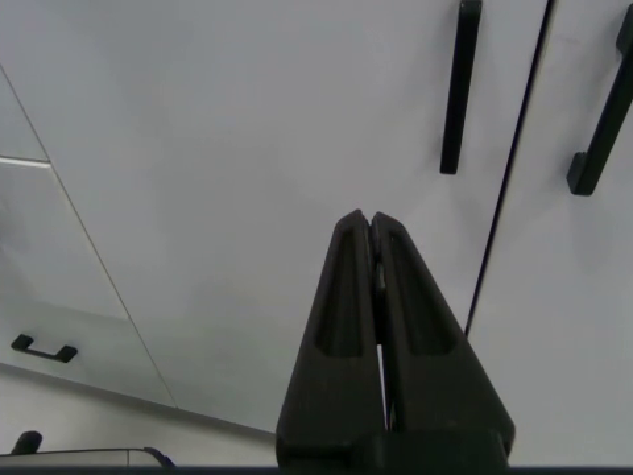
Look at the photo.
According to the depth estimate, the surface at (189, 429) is 73.9 cm from the camera.
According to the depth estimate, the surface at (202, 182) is 37.1 cm from the camera.
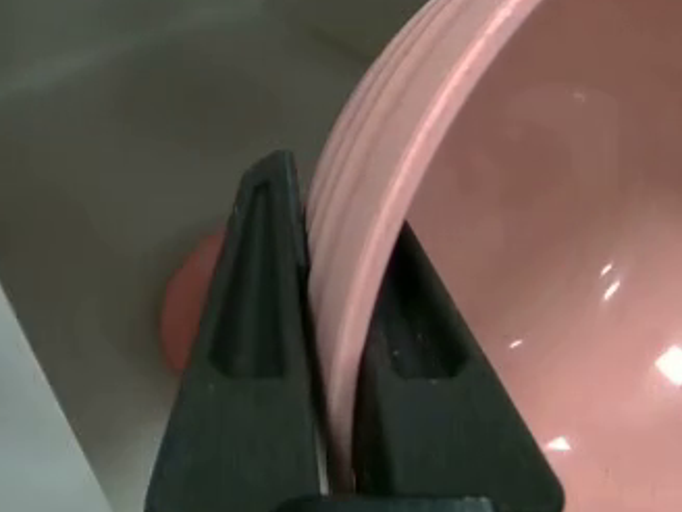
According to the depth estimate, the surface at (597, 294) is 17.2 cm from the camera.
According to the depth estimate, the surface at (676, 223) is 17.0 cm from the camera.
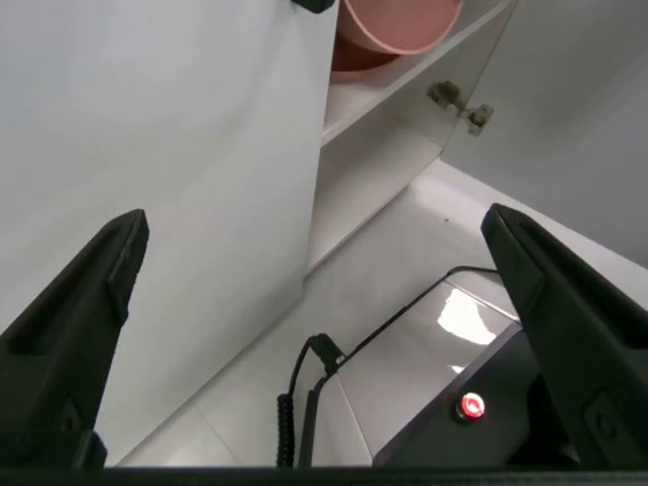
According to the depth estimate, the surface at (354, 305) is 75.9 cm from the camera.
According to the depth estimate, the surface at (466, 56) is 64.7 cm from the camera.
